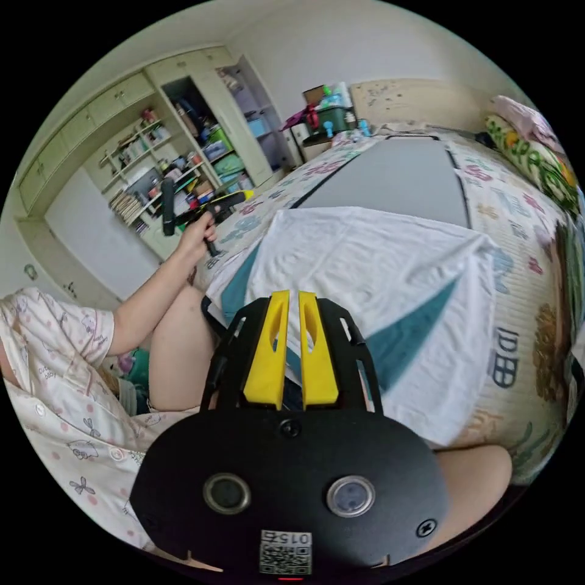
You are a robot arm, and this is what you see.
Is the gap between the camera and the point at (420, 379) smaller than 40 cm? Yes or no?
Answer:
Yes.
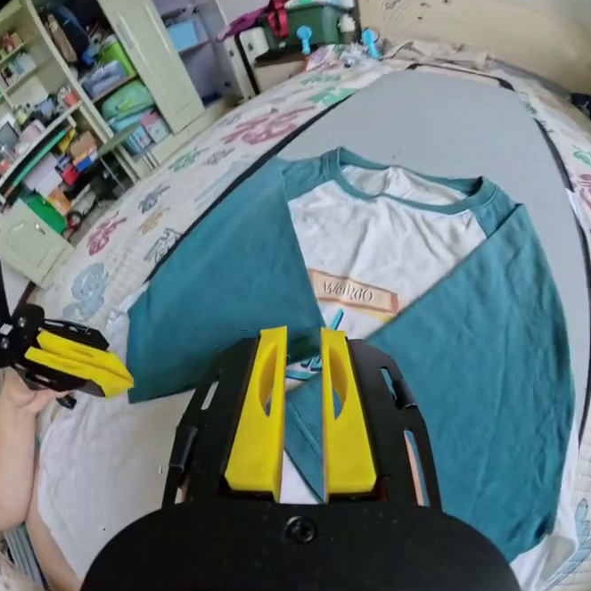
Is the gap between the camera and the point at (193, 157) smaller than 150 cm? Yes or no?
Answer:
Yes.
